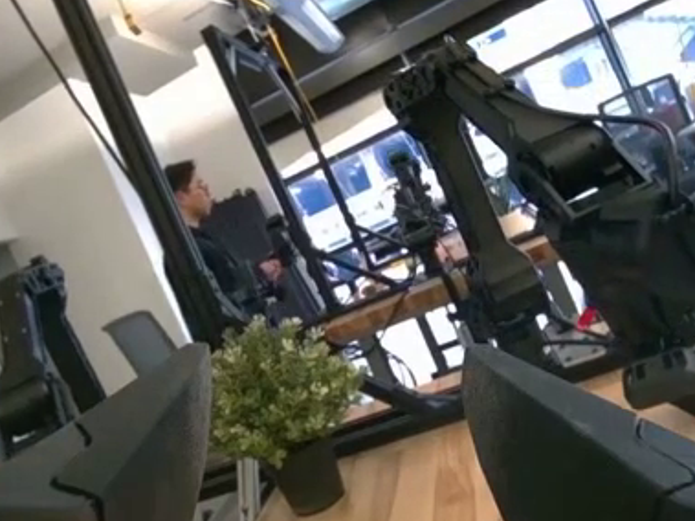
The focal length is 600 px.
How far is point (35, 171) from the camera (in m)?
4.16
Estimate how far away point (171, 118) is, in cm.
429.4
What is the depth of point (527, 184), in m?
0.51
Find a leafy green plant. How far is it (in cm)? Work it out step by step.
Location: (285, 382)
Endpoints: (244, 455), (305, 332)
Size in pixels = √((305 - 244)² + (455 - 332)²) = 137 px
True size ≈ 14.7 cm
Depth = focal length · true size / size in pixels = 600 · 14.7 / 137 = 64.4 cm
